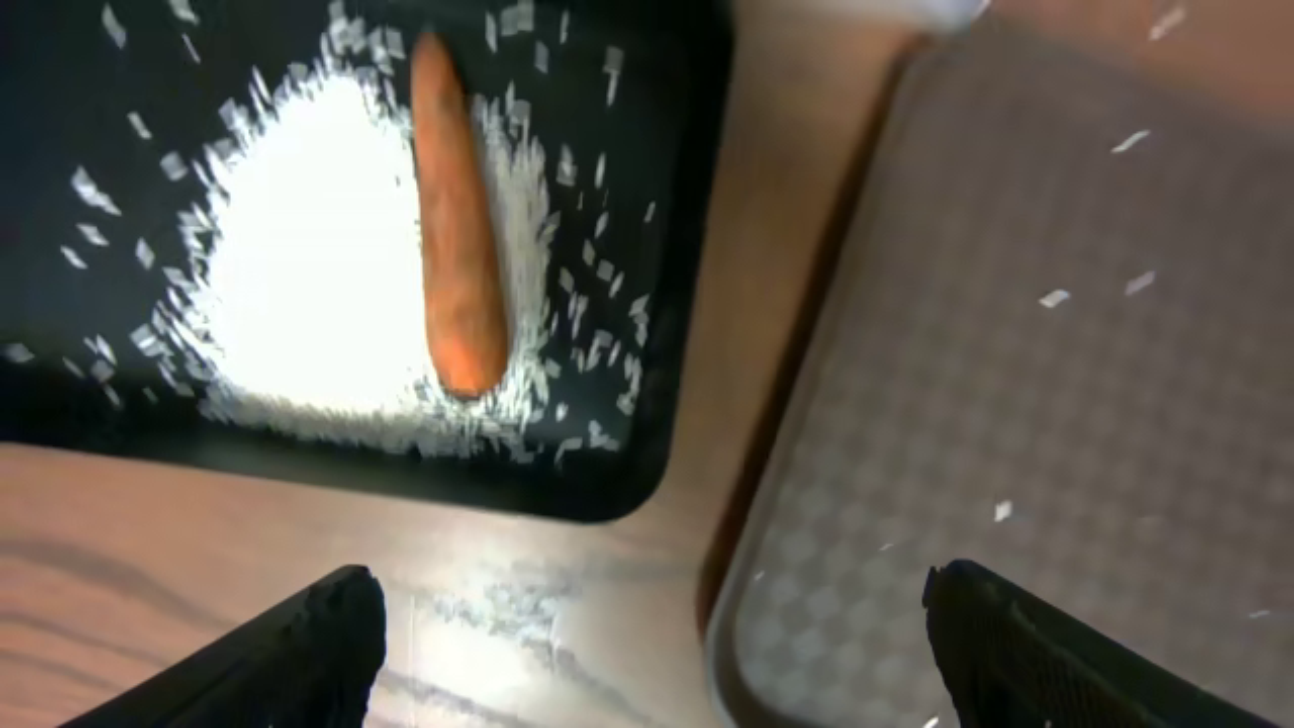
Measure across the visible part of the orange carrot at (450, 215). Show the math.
True size ≈ 2.3 cm
Edges: (422, 219), (490, 211)
Size in the image = sqrt((490 - 422)^2 + (219 - 211)^2) = 68 px
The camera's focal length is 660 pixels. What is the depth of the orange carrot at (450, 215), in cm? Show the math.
Distance = focal length * true size / size in the image = 660 * 2.3 / 68 = 22.3 cm
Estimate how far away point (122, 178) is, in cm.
22.6
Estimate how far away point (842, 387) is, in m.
0.26
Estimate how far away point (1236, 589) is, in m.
0.27
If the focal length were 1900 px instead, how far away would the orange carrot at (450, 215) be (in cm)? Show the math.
Distance = focal length * true size / size in the image = 1900 * 2.3 / 68 = 64.3 cm
